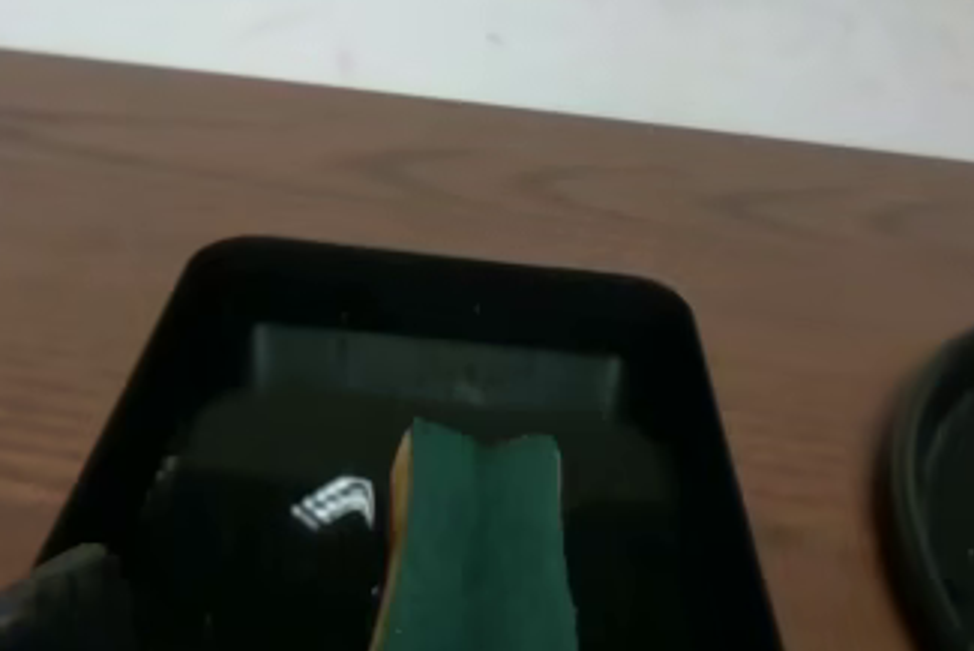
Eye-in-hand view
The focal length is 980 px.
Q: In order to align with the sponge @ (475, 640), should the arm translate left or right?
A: left
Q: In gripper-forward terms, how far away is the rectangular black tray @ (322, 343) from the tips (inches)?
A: 9.9 inches
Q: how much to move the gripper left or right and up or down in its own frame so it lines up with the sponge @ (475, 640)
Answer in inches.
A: left by 0.9 inches, down by 5.1 inches
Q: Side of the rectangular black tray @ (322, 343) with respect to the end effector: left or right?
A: left
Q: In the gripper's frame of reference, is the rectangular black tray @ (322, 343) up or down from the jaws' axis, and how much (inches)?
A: down by 4.9 inches
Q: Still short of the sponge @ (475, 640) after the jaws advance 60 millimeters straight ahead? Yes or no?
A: yes
